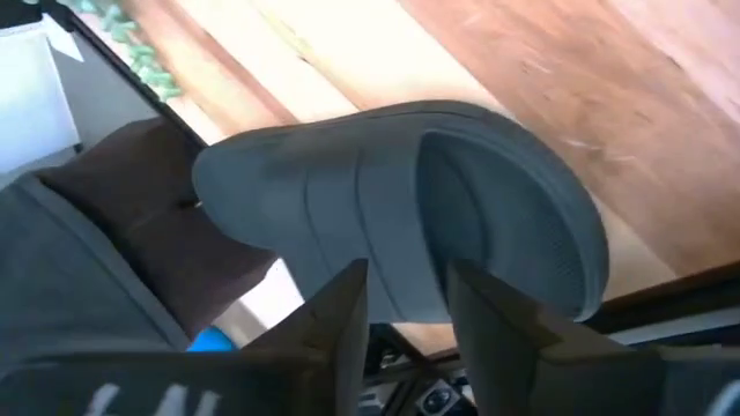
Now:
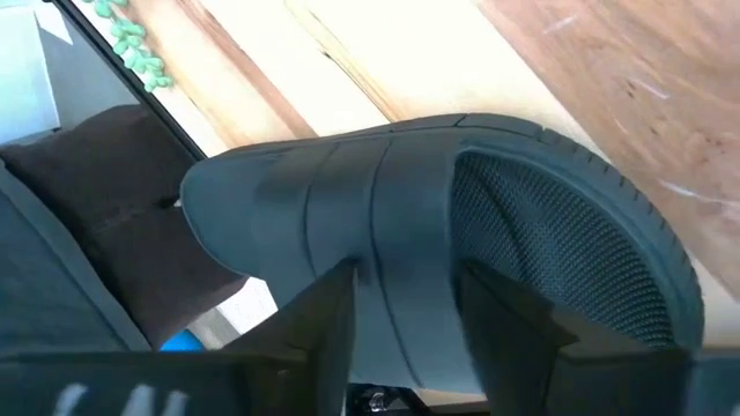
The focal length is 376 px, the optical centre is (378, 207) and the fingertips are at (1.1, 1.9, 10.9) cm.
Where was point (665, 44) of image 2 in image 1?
[540, 33]
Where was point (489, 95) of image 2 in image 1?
[428, 80]
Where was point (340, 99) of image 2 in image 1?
[316, 93]
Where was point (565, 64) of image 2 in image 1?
[476, 51]
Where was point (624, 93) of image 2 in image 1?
[521, 71]
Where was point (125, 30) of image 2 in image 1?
[138, 51]
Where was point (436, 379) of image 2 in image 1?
[416, 315]
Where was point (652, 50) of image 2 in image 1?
[533, 37]
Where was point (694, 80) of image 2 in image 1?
[565, 58]
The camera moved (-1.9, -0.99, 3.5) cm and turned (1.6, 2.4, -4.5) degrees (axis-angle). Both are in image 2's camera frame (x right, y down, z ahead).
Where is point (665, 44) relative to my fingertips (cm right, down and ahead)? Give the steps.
In image 1: (540, 33)
Lens distortion: small
Corrected for the turn = (540, 33) rotated by (-1.6, -2.4, 4.5) degrees = (532, 61)
Shift in x = 532 − 665 = -133 px
Pixels from centre = 532 − 378 = 154 px
Depth = (focal length × move right − pixels from centre × move ahead) / shift = (376 × (-1.9) − 154 × 3.5) / (-133) = (-714.4 − 539) / (-133) = -1253.4 / (-133) = 9.4 cm
Right of the camera = (x − centre x) × depth / focal length = (665 − 378) × 9.4 / 376 = 7.2 cm
Down from the camera = (y − centre y) × depth / focal length = (44 − 207) × 9.4 / 376 = -4.1 cm
Offset = (right, down, depth) − fingertips = (7.2, -4.1, 9.4) − (1.1, 1.9, 10.9) = (6.1, -6.0, -1.5) cm
Between the fingers? no
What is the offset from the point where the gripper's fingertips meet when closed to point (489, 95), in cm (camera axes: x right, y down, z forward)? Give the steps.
In image 1: (428, 80)
Lens distortion: small
Corrected for the turn = (428, 80) rotated by (-1.6, -2.4, 4.5) degrees = (421, 96)
Shift in x = 421 − 489 = -68 px
Pixels from centre = 421 − 378 = 43 px
Depth = (focal length × move right − pixels from centre × move ahead) / shift = (376 × (-1.9) − 43 × 3.5) / (-68) = (-714.4 − 150.5) / (-68) = -864.9 / (-68) = 12.7 cm
Right of the camera = (x − centre x) × depth / focal length = (489 − 378) × 12.7 / 376 = 3.7 cm
Down from the camera = (y − centre y) × depth / focal length = (95 − 207) × 12.7 / 376 = -3.8 cm
Offset = (right, down, depth) − fingertips = (3.7, -3.8, 12.7) − (1.1, 1.9, 10.9) = (2.6, -5.7, 1.8) cm
Between the fingers? no
